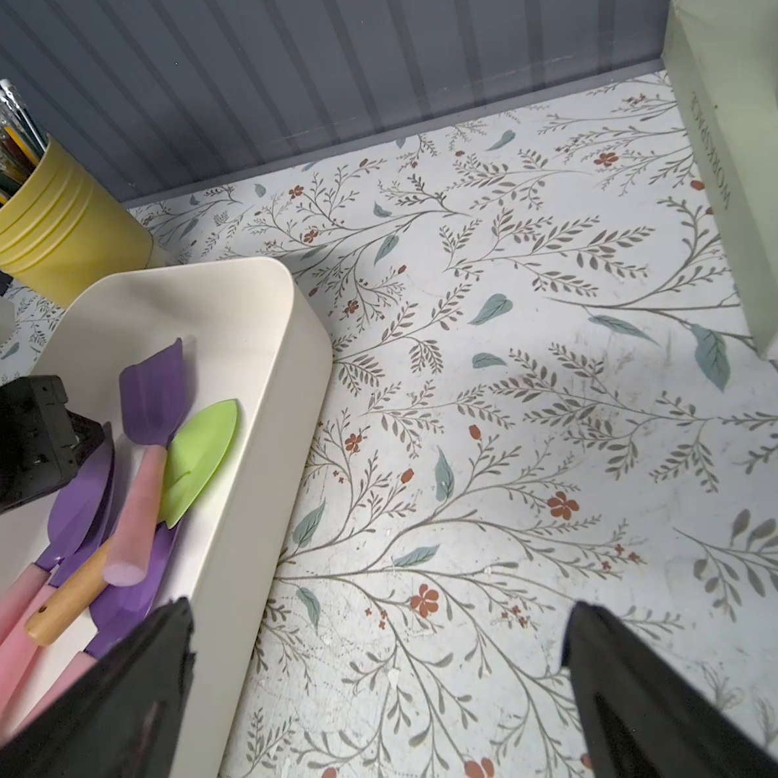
Were the photo printed and hung upside down on a wall, which of the green blade or the purple shovel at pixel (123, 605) would be seen nearer the ceiling? the purple shovel
Which way should a virtual pan shift the view, right or left, so that the purple shovel drifts toward the centre? left
